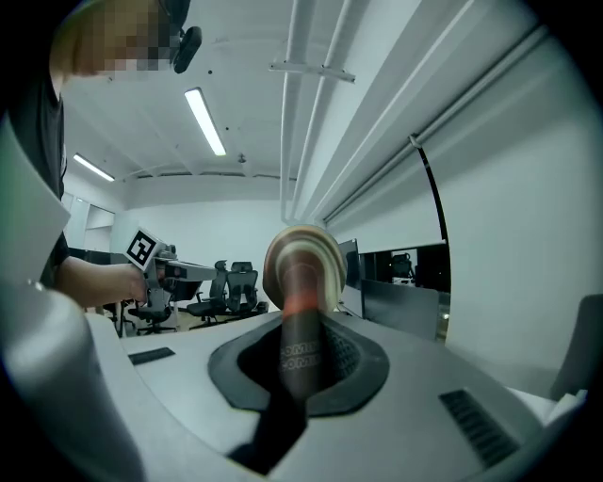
depth reading for the spot at (342,120): 0.9 metres.
estimated depth of the spot at (231,301): 2.1 metres.
depth difference (the spot at (312,183) farther than the spot at (385,187)): 0.8 metres.
camera range to the spot at (343,228): 1.7 metres.
the spot at (286,155)/the spot at (253,159) closer to camera: The spot at (286,155).
real distance the spot at (231,301) to the spot at (286,155): 2.2 metres.
direct distance the spot at (385,187)–the spot at (343,228): 0.8 metres.
